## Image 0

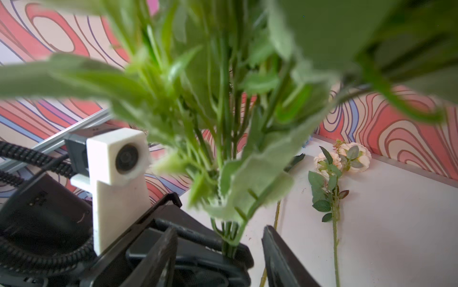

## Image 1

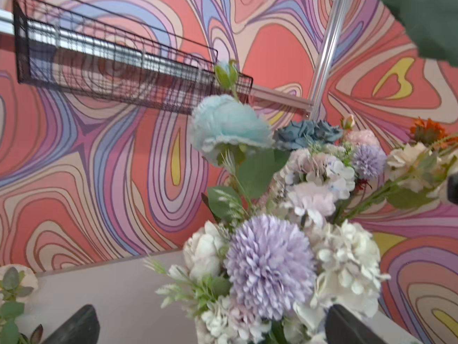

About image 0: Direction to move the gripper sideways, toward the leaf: right.
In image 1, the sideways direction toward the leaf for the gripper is left.
